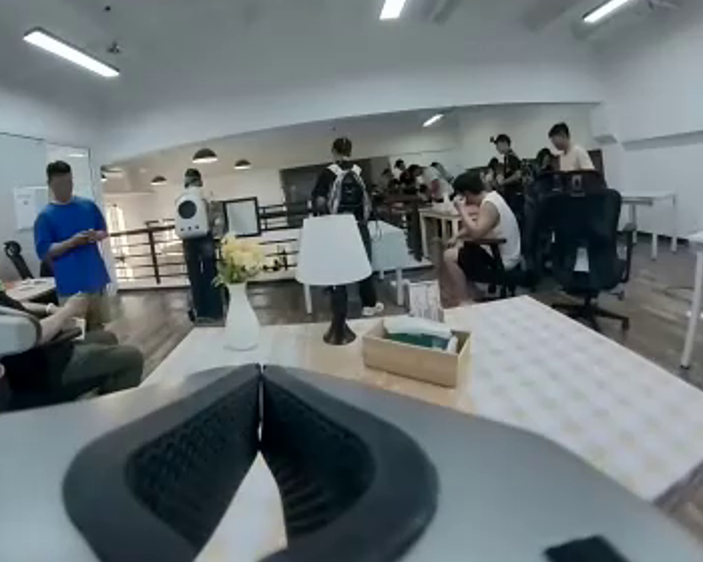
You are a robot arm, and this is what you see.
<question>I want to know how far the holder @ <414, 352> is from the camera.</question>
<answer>About 69.8 cm</answer>
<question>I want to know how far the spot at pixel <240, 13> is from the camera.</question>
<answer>About 269.2 cm</answer>
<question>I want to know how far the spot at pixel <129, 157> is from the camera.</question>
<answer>About 334.9 cm</answer>
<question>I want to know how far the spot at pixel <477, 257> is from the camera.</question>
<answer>About 242.7 cm</answer>
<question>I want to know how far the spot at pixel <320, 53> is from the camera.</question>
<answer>About 331.0 cm</answer>
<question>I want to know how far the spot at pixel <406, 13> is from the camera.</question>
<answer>About 318.7 cm</answer>
